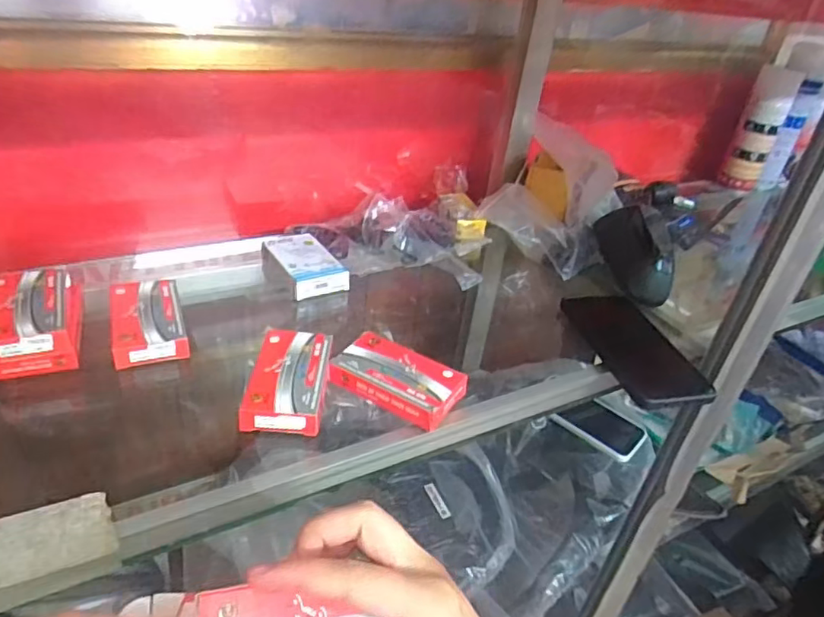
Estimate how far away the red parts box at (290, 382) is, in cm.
45.6
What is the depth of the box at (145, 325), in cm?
50.0
